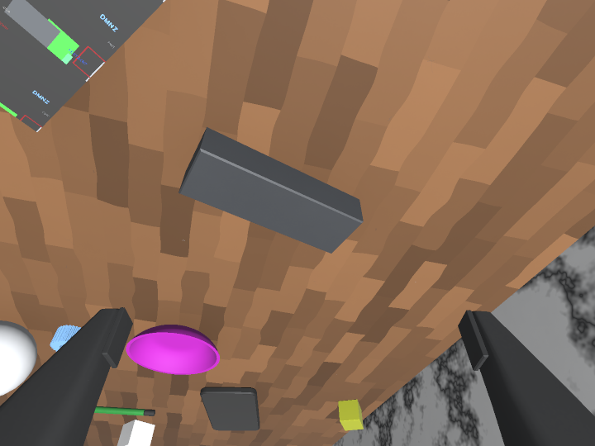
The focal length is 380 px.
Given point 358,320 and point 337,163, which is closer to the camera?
point 337,163

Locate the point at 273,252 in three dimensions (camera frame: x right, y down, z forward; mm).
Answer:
(-19, 22, 292)

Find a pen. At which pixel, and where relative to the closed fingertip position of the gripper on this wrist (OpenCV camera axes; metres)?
(125, 410), offset (-0.233, 0.226, 0.398)

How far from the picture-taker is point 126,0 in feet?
0.511

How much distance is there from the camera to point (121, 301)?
0.339 m

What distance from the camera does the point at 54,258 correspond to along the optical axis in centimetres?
29.6

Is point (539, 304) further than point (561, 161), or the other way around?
point (539, 304)

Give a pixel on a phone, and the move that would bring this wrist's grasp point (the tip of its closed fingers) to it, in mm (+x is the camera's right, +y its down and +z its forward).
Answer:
(231, 408), offset (-86, 215, 383)

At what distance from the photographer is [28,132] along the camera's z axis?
0.217 m

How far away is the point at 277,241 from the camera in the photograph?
0.283m

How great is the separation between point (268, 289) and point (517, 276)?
0.680 ft

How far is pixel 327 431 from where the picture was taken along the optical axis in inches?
23.50

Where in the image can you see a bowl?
(173,350)

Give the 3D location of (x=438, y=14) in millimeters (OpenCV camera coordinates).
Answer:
(64, -95, 174)

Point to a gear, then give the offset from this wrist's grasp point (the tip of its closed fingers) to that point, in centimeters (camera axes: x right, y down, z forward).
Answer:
[63,335], offset (-22.1, 7.7, 24.1)

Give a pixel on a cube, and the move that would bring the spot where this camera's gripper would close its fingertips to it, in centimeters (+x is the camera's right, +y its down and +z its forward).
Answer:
(136, 434), offset (-23.0, 27.4, 42.8)

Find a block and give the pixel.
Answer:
(269,193)

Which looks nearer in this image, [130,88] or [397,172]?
[130,88]

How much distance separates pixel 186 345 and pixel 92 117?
255 mm

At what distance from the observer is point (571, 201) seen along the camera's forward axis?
25.5 cm

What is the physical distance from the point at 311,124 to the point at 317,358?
28.8cm

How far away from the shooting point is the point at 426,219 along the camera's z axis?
10.51 inches

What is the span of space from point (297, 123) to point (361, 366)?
12.52 inches
